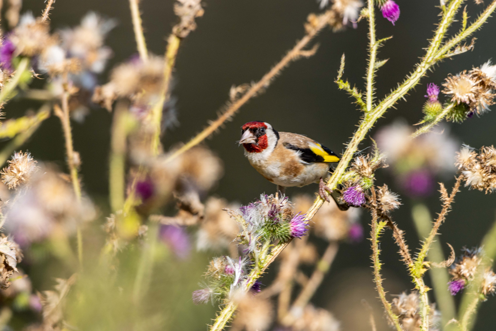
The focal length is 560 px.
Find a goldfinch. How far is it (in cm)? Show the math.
Location: (288, 157)
Endpoints: (241, 133), (347, 205)
Apparent size = sqrt((347 - 241)**2 + (205 - 133)**2) = 128 px
Physical size ~ 11.0 cm
Distance from the camera = focal length * physical size / apparent size = 560 * 11.0 / 128 = 48.1 cm
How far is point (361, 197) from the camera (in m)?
0.34
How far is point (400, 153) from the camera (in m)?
0.45
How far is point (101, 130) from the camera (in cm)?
67.9
